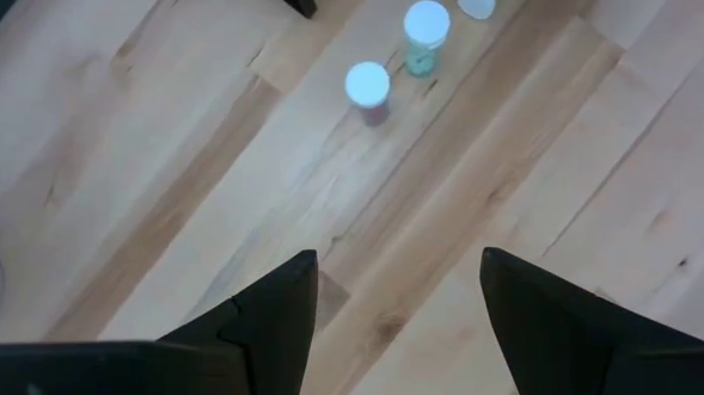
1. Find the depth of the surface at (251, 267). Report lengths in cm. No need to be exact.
Roughly 29 centimeters.
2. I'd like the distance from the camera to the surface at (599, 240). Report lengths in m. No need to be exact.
Roughly 0.27 meters.
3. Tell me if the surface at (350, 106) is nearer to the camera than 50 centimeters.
Yep.
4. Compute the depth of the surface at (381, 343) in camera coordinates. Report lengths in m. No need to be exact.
Roughly 0.28 meters.
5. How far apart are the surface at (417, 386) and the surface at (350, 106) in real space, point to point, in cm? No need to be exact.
Roughly 21 centimeters.
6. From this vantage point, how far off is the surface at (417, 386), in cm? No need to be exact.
Roughly 28 centimeters.
